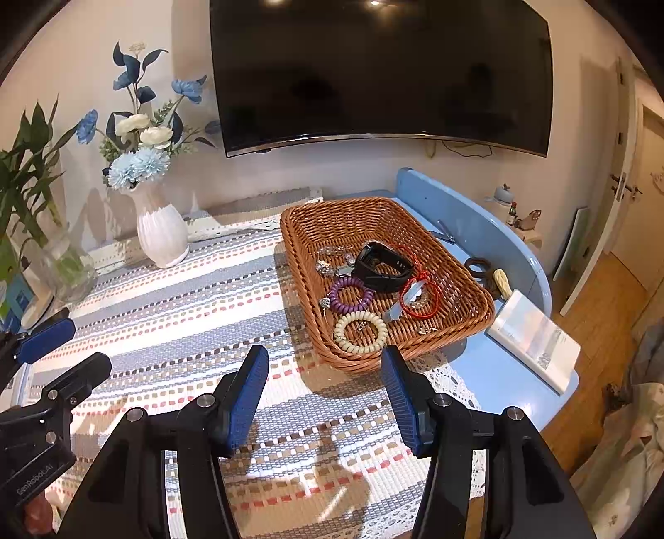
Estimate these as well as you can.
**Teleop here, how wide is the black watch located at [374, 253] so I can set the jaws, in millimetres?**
approximately 64 mm

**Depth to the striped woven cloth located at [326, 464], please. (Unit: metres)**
approximately 0.182 m

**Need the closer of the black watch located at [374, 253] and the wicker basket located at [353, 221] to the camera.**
the black watch

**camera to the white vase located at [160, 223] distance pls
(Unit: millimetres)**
approximately 355 mm

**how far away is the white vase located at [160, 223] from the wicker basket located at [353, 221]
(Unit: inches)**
approximately 13.0 in

